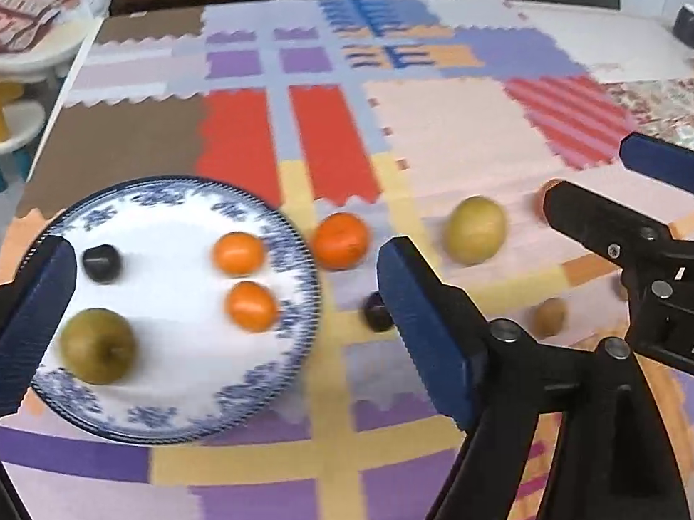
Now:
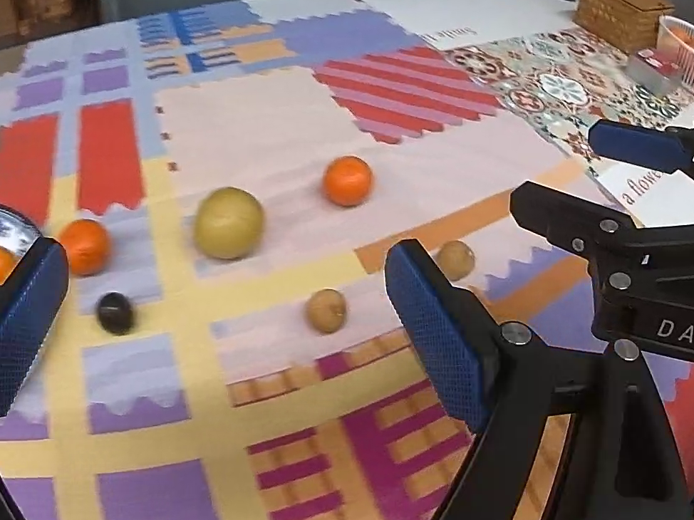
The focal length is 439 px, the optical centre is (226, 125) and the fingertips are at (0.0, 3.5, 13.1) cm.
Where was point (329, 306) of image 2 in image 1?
[555, 313]
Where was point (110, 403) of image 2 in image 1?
[376, 400]
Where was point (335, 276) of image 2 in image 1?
[553, 287]
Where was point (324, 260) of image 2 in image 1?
[542, 271]
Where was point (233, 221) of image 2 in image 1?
[487, 230]
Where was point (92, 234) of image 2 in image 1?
[356, 230]
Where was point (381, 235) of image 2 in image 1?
[579, 253]
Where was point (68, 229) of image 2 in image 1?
[330, 221]
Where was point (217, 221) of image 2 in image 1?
[473, 229]
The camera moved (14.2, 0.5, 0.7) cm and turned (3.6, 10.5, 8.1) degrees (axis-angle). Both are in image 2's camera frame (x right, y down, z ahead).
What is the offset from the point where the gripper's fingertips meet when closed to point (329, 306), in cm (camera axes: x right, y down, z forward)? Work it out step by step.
In image 1: (555, 313)
Lens distortion: too large to triangulate
Depth ≈ 23.9 cm
Right of the camera ≈ 6.1 cm
Down from the camera ≈ 10.7 cm
From the fingertips = (right, down, depth) − fingertips = (6.1, 10.7, 23.9) − (0.0, 3.5, 13.1) = (6.1, 7.2, 10.8) cm
Would closing now pinch that exact spot? no
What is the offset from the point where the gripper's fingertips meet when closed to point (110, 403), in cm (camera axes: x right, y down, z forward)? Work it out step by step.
In image 1: (376, 400)
Lens distortion: too large to triangulate
Depth ≈ 21.3 cm
Right of the camera ≈ -6.8 cm
Down from the camera ≈ 16.3 cm
From the fingertips = (right, down, depth) − fingertips = (-6.8, 16.3, 21.3) − (0.0, 3.5, 13.1) = (-6.8, 12.8, 8.2) cm
Would closing now pinch that exact spot? no
